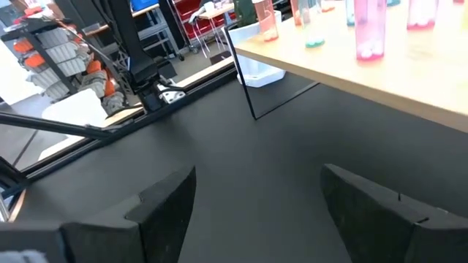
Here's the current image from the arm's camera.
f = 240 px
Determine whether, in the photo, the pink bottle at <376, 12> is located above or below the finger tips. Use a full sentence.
The pink bottle at <376, 12> appears above the finger tips in the photo.
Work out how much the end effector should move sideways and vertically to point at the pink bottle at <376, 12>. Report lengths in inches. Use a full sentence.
The alignment correction needed for the pink bottle at <376, 12> in the gripper's frame is 4.0 inches right and 3.2 inches up.
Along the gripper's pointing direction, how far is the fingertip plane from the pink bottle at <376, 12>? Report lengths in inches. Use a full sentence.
The pink bottle at <376, 12> lies ahead of the gripper tips, along the gripper axis, by 4.5 inches.
